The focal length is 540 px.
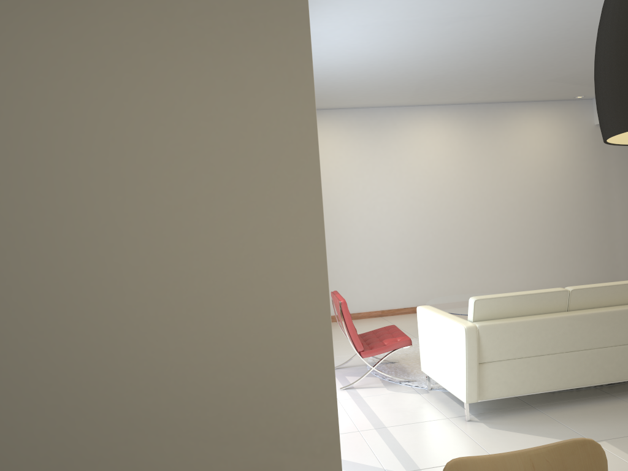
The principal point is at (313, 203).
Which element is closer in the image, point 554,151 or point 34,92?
point 34,92

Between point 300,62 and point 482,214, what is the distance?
6.96 m

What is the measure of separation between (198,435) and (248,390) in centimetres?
25

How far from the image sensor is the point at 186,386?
208 cm

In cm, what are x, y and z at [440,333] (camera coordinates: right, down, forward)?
(101, 104, 435)

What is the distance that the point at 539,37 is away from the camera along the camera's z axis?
17.4 ft

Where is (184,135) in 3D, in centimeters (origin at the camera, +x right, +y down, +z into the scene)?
(-50, -26, 211)

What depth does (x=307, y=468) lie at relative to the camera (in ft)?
7.04

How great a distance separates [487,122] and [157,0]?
736cm

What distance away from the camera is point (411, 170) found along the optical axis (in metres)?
8.38

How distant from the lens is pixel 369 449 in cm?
369

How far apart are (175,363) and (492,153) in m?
7.49

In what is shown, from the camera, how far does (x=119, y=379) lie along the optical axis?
6.68ft

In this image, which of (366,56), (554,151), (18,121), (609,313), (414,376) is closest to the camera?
(18,121)

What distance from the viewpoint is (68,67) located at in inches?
80.4

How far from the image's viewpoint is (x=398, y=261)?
8297 millimetres

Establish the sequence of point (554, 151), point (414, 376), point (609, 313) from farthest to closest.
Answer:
point (554, 151), point (414, 376), point (609, 313)

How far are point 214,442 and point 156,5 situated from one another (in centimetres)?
170

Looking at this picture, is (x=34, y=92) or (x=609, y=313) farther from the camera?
(x=609, y=313)

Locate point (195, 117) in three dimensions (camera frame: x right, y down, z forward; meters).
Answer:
(-0.46, -0.34, 2.12)

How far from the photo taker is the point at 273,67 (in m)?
2.17

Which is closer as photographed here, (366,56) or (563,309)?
(563,309)

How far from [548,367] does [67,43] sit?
384 cm
